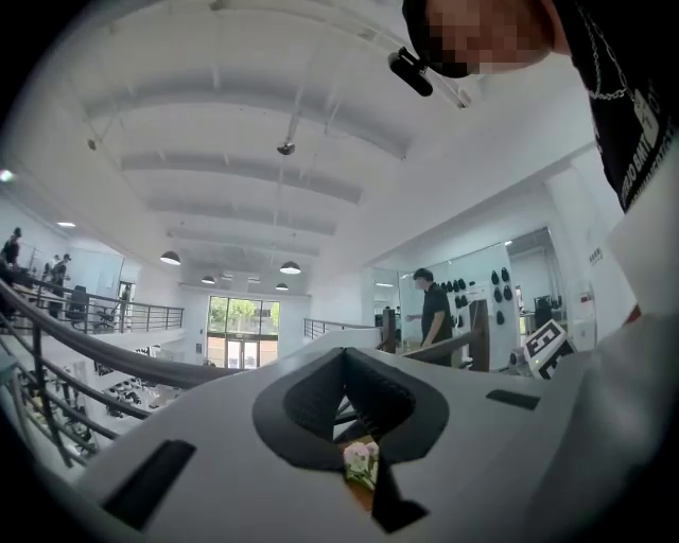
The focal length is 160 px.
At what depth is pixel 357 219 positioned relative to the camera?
348.7cm

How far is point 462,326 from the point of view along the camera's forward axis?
9.261ft

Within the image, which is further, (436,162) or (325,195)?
(325,195)

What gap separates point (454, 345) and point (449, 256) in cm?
299.4

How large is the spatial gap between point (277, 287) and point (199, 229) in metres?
3.27

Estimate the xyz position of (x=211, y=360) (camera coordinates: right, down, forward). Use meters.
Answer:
(-5.513, 3.827, 5.197)

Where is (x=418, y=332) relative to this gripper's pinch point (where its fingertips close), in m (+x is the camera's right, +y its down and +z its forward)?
(1.962, 1.538, 3.611)

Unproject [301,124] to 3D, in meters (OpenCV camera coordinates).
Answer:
(-0.533, -1.975, 1.694)

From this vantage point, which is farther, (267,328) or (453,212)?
(267,328)

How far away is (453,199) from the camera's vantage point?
149.3 centimetres

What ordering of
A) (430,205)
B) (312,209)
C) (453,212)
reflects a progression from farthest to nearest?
(312,209) > (430,205) > (453,212)

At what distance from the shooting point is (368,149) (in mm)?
2027

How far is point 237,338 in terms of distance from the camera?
553.4 centimetres

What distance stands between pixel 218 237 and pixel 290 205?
281.2cm

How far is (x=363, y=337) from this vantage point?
7.411 ft

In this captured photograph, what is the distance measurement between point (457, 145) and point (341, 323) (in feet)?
13.00

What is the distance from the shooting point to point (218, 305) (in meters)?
5.57

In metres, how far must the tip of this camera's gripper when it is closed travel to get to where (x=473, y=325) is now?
1.66

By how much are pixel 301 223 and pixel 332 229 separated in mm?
917

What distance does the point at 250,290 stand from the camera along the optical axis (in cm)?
571.3

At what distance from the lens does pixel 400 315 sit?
395.2 cm

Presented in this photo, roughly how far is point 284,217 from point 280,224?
22.0cm

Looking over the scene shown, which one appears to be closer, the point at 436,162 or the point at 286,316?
the point at 436,162

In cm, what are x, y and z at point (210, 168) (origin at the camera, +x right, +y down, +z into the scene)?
(-240.3, -188.7, 216.4)

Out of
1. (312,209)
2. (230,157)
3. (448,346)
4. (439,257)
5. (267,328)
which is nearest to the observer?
(448,346)

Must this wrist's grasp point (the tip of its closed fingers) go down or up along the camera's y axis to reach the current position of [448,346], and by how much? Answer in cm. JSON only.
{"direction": "down", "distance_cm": 41.8}

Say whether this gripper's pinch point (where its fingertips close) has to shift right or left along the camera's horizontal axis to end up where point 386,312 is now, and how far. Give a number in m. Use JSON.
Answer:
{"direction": "right", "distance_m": 0.678}
